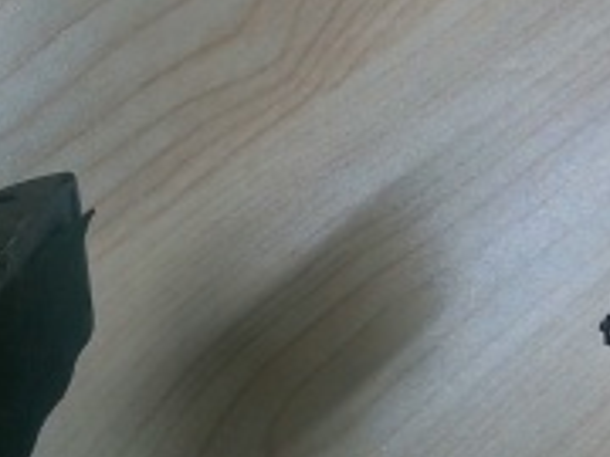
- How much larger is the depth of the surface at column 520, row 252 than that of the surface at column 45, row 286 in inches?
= 2.0
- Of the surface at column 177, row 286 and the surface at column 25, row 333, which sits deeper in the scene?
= surface at column 177, row 286
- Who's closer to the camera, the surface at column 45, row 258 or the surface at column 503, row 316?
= surface at column 45, row 258
